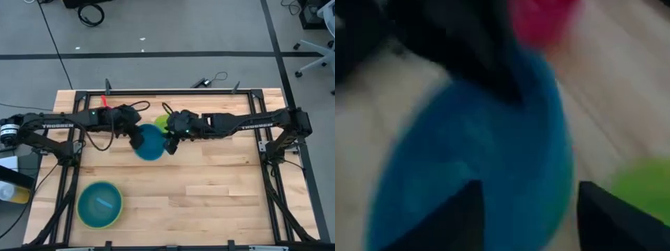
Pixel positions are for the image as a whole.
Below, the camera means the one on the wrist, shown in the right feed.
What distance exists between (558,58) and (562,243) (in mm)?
225

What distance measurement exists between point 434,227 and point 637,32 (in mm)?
425

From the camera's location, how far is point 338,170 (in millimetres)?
387

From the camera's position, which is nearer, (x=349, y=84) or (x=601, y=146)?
(x=601, y=146)

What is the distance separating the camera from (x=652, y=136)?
34.9 cm

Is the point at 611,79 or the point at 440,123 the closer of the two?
the point at 440,123

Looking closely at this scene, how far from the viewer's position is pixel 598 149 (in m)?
0.35

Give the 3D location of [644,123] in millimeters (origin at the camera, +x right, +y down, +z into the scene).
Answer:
(148, -1, 358)

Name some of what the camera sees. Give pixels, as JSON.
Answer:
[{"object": "bowl", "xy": [474, 175]}]

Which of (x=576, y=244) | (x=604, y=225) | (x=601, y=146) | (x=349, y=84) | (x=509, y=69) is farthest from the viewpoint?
(x=349, y=84)

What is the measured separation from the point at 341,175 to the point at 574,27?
1.116 feet

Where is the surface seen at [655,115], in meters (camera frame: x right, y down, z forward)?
(0.162, -0.010, 0.361)

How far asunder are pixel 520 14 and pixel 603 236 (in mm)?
396

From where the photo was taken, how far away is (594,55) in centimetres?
42.0

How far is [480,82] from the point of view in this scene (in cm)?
20.2

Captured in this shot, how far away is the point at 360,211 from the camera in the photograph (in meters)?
0.35

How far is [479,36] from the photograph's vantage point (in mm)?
181

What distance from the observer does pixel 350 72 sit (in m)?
0.47
